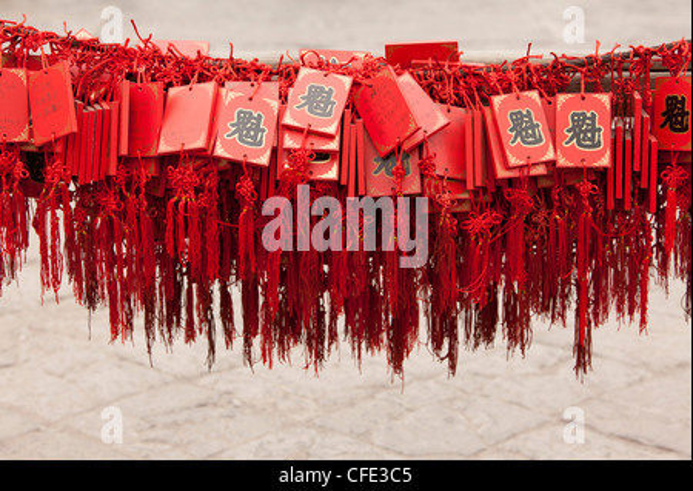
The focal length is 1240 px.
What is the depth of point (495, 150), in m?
1.516
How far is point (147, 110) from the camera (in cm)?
155.0
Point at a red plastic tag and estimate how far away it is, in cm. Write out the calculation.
Location: (385, 111)
Edge pixels: (376, 74), (393, 148)
Span in pixels = √((393 − 376)² + (148 − 74)²) = 76 px
Physical span ≈ 9.3 cm
Depth = focal length × physical span / span in pixels = 1240 × 9.3 / 76 = 151.7 cm
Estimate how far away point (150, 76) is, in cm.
159.1
